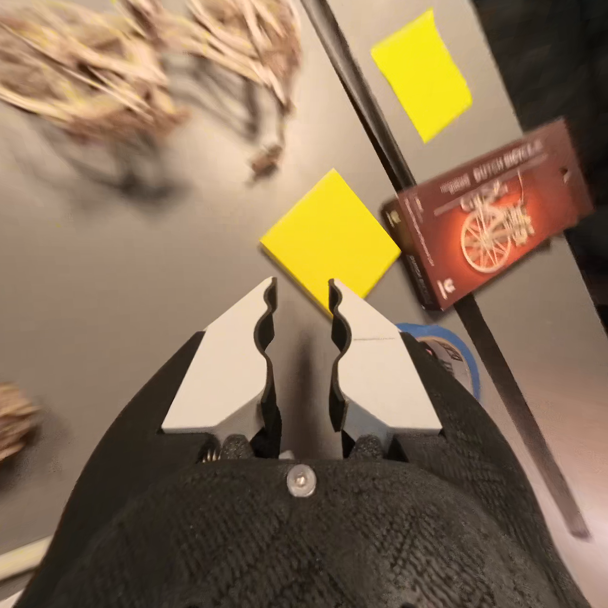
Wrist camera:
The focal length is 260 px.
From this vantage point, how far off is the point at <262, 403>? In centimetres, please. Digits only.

7

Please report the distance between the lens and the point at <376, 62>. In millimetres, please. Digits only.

204

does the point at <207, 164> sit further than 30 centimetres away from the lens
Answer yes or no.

no

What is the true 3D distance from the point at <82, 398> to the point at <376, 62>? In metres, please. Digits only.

0.31

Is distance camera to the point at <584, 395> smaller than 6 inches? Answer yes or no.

no

